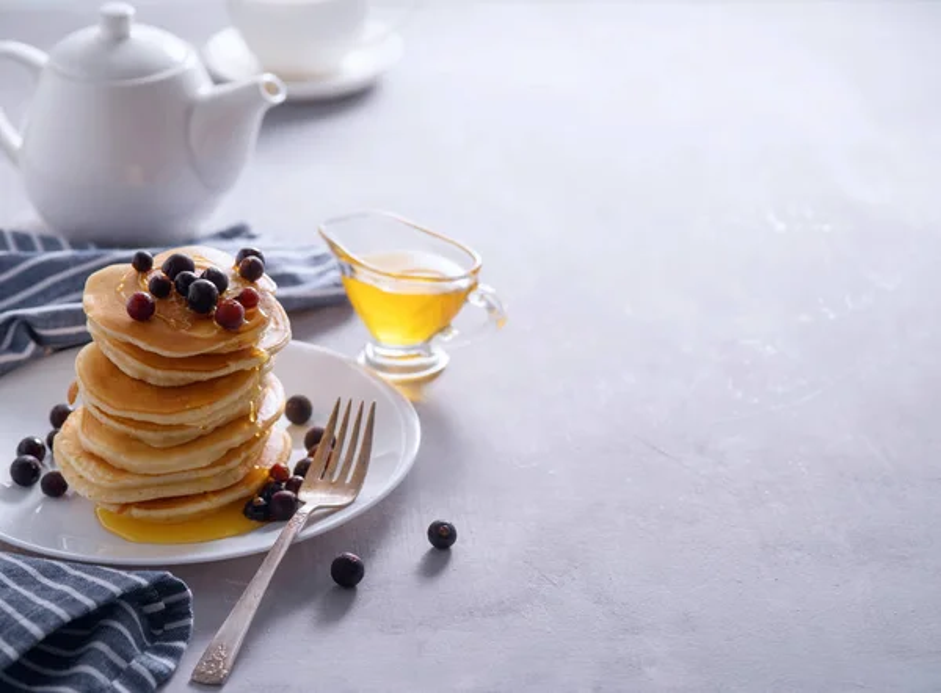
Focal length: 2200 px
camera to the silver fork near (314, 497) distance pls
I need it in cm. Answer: Close to 100.6 cm.
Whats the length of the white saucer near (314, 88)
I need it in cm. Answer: Somewhere around 13.6 cm.
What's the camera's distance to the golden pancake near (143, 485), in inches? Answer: 38.9 in, roughly.
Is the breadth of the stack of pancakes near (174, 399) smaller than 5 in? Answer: yes
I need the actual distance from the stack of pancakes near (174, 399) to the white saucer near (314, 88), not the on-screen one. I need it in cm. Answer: 58.9 cm
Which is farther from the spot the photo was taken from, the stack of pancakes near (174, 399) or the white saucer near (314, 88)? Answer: Farther: the white saucer
